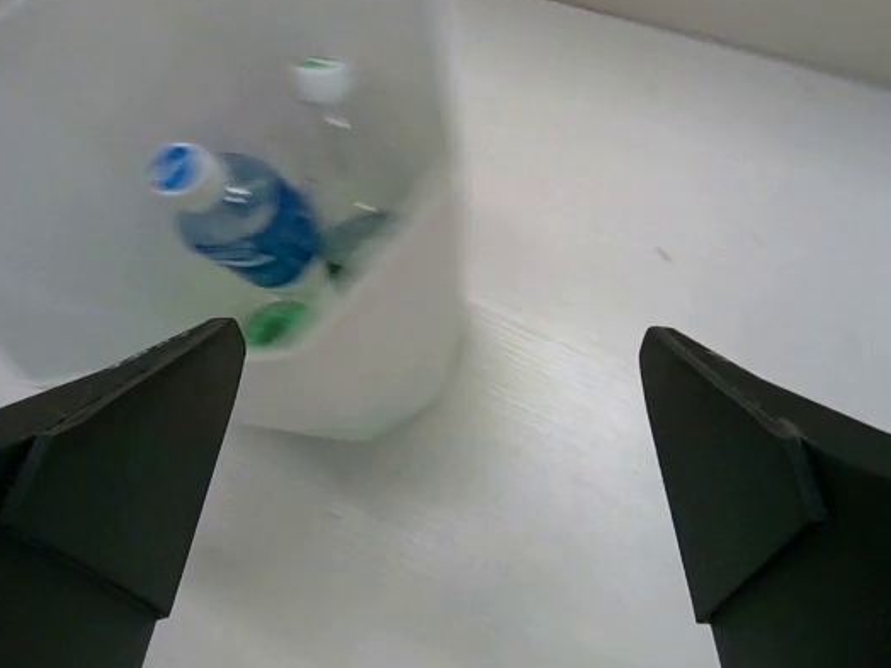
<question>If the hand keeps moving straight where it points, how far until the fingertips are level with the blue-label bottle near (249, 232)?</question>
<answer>approximately 176 millimeters</answer>
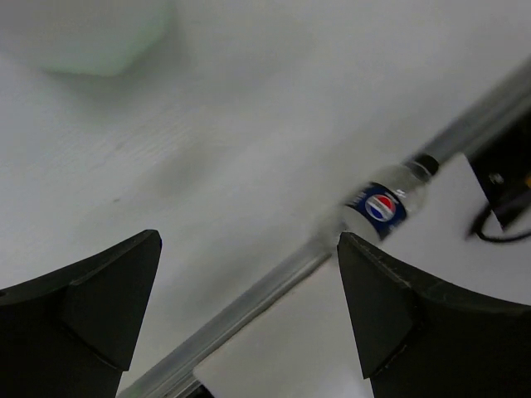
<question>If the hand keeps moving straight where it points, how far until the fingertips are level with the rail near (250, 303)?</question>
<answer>approximately 60 millimeters</answer>
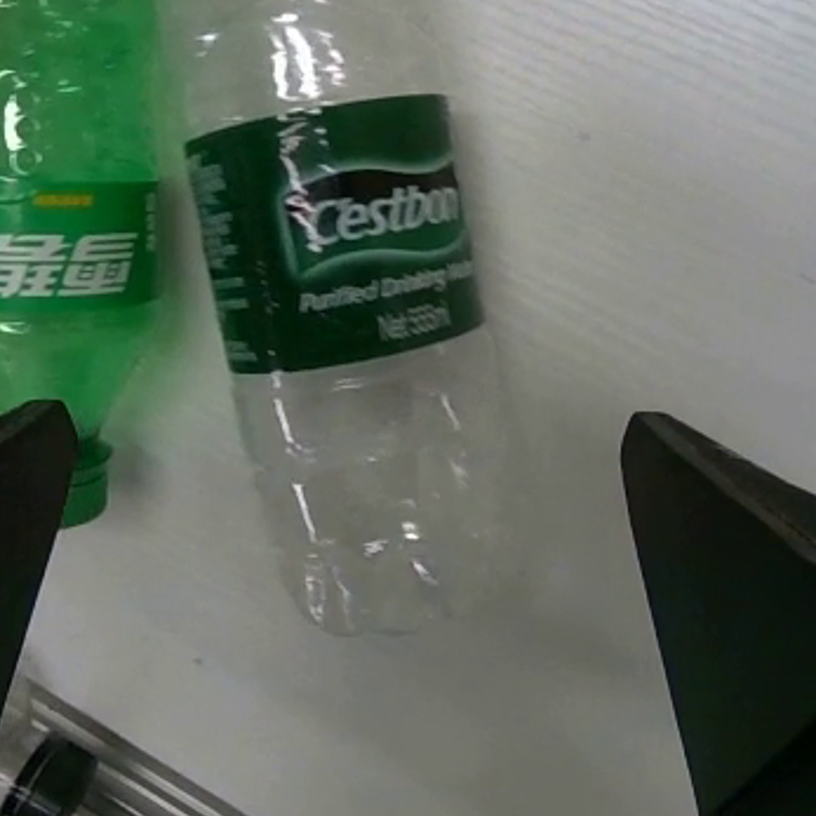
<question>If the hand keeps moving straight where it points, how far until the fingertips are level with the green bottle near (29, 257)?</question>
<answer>approximately 67 millimeters</answer>
